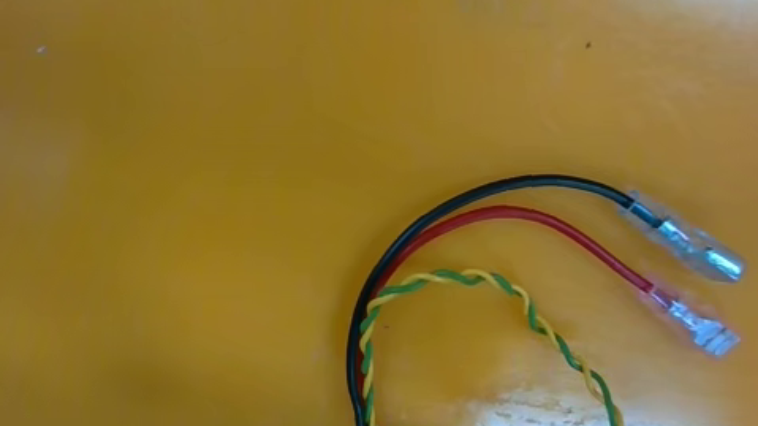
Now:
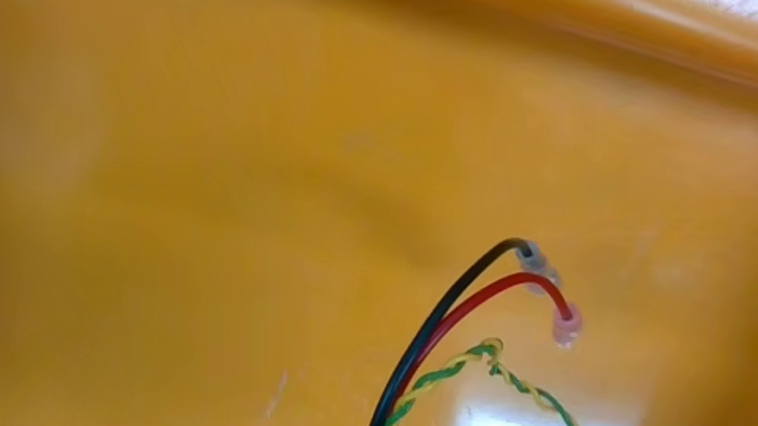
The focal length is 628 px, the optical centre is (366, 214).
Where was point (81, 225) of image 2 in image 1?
[0, 193]
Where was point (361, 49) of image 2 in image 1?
out of view
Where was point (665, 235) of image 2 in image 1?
out of view
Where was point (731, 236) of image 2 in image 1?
out of view
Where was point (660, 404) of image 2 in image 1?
out of view
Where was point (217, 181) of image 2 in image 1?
[233, 90]
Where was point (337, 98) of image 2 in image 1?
out of view
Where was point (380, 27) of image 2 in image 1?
out of view
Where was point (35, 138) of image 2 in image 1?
out of view
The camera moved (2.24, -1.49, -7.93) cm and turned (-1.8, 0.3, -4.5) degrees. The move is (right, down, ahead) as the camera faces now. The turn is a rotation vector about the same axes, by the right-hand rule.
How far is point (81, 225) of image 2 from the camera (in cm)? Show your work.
Match in image 1: (0, 193)
Lens distortion: small
With the camera's turn undone = (0, 193) rotated by (1.8, -0.3, 4.5) degrees = (-2, 144)
Shift in x = -2 - 81 = -83 px
Pixels from centre = -2 - 366 = -368 px
Depth = (focal length * move right - pixels from centre * move ahead) / shift = (628 * 2.24 - (-368) * (-7.93)) / (-83) = (1406.72 - 2918.24) / (-83) = -1511.52 / (-83) = 18.2 cm
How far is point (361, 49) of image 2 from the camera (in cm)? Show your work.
Match in image 1: out of view, so can't triangulate
Depth: about 16.4 cm
